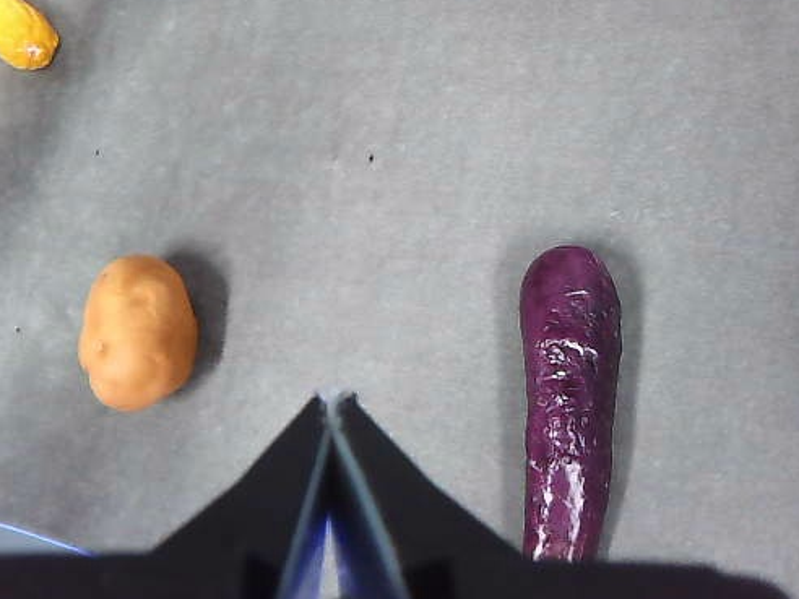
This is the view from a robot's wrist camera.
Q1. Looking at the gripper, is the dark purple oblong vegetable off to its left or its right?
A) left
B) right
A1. B) right

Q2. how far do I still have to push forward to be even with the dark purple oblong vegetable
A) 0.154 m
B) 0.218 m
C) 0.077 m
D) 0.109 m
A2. A) 0.154 m

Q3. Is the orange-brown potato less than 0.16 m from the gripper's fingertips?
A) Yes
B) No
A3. B) No

